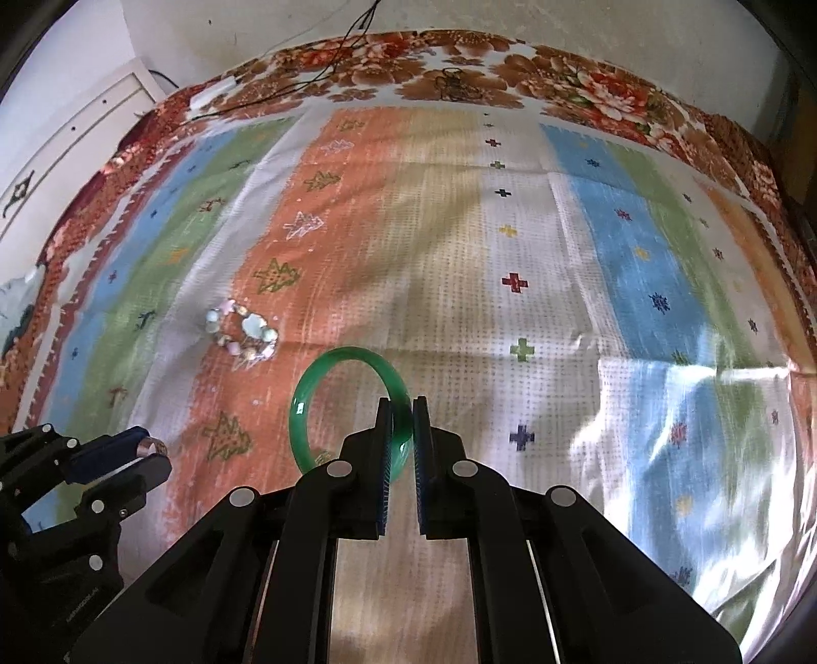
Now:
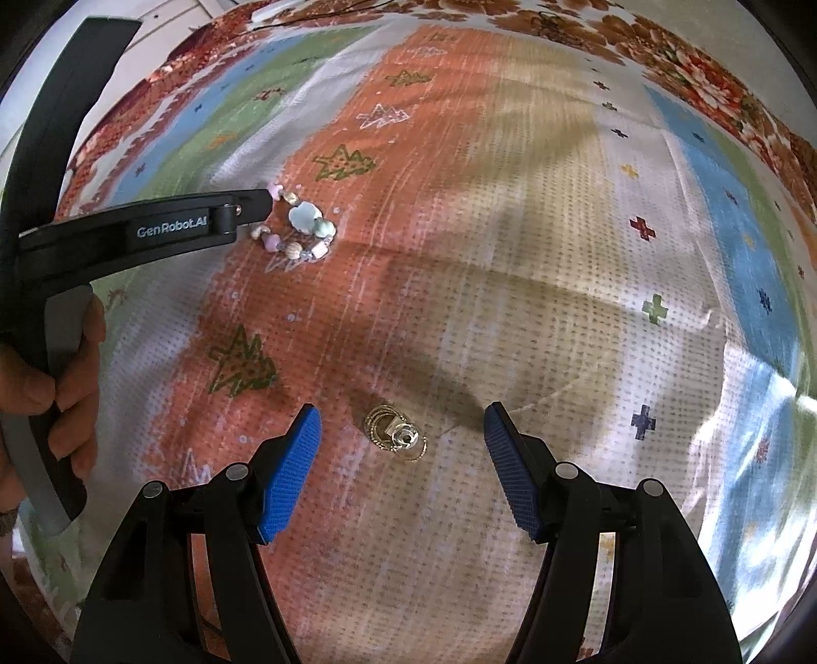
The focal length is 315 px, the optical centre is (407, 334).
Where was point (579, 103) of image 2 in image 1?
[467, 171]
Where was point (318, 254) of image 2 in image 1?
[267, 354]
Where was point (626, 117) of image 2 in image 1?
[512, 171]
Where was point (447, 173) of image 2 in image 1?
[351, 275]
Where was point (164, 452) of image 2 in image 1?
[179, 507]
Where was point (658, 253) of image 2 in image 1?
[529, 300]
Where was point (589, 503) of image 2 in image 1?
on the gripper
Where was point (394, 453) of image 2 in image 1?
hidden
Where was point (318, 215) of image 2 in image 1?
[263, 323]
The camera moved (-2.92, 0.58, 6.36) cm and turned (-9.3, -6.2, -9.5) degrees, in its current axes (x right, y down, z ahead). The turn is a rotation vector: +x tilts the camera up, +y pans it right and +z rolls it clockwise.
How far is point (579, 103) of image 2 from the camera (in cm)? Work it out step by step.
In image 1: (467, 171)
Lens distortion: too large to triangulate
Depth by eye ≈ 19.0 cm
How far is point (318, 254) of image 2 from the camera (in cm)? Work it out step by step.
In image 1: (267, 354)
Lens distortion: too large to triangulate
Depth by eye ≈ 14.8 cm
